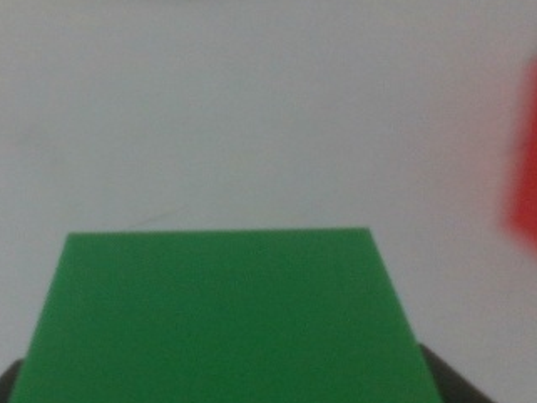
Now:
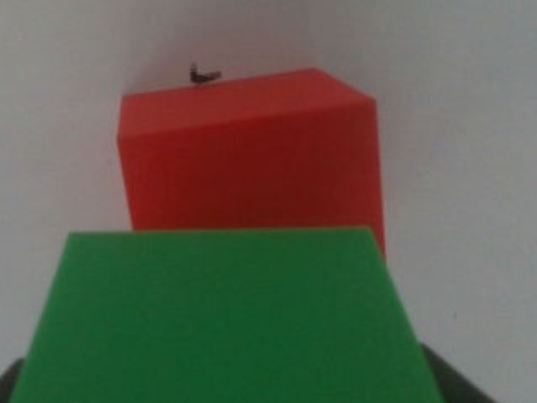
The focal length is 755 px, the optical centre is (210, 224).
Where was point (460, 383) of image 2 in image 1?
on the gripper
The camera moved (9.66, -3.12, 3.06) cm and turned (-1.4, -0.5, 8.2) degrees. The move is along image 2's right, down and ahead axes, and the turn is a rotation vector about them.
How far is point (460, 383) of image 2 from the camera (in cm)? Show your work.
In image 1: it moves with the camera, so can't triangulate
Depth ~ 10.2 cm
